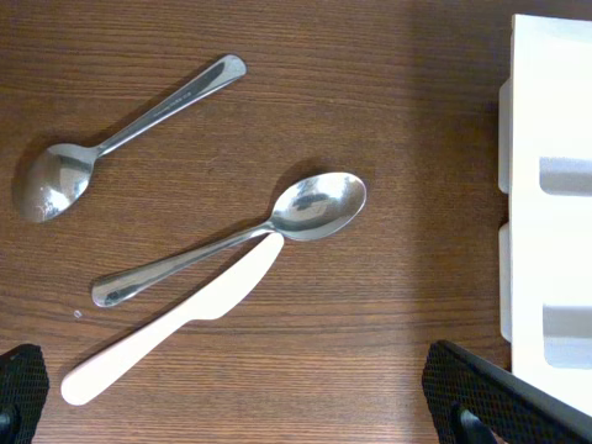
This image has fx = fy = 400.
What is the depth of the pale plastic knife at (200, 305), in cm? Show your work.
Actual span ~ 17.2 cm
Edge pixels: (64, 399), (279, 252)
Apparent span = sqrt((279 - 64)**2 + (399 - 252)**2) = 260 px
Distance = focal length * actual span / apparent span = 400 * 17.2 / 260 = 26.5 cm
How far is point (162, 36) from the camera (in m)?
0.292
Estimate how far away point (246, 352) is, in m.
0.270
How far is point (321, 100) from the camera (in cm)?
29.1
